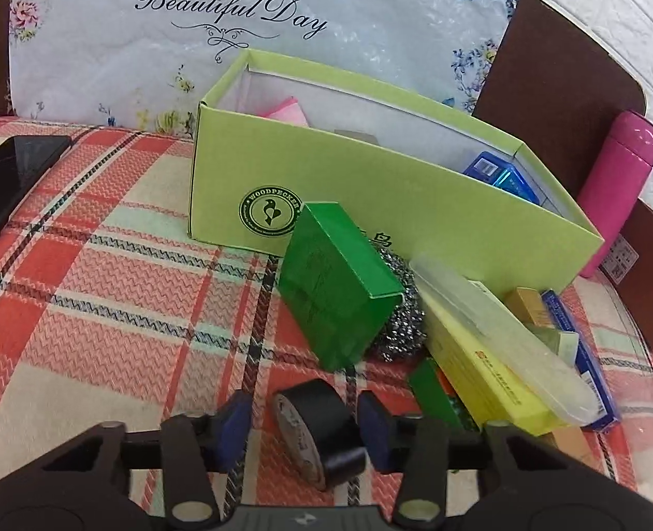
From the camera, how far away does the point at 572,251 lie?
0.236 meters

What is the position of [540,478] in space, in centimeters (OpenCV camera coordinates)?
(4.5, 4.2, 6.1)

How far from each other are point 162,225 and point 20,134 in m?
0.224

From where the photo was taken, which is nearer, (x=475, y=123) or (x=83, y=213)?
(x=83, y=213)

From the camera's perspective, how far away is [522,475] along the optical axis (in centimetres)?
6.4

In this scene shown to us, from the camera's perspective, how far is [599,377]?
8.22 inches

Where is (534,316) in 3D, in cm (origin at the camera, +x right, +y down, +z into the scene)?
(14.5, 3.2, 23.8)

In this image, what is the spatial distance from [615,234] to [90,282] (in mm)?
490

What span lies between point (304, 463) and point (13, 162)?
0.308 m

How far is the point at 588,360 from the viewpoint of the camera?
21.6 centimetres

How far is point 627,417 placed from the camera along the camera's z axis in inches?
9.27

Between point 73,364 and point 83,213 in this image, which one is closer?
point 73,364

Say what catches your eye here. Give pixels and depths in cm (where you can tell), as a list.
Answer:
- open light-green box (388,198): 21.0 cm
- black phone (0,188): 20.1 cm
- steel scourer (401,317)
- black tape roll (318,431): 13.0 cm
- green box (336,286): 17.0 cm
- yellow box (487,369): 16.4 cm

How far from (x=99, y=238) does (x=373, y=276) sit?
0.544ft

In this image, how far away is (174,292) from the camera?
0.194m

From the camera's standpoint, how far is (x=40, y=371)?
136 mm

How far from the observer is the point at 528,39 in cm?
28.7

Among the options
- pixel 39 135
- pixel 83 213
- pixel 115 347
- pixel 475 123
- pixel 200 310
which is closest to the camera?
pixel 115 347
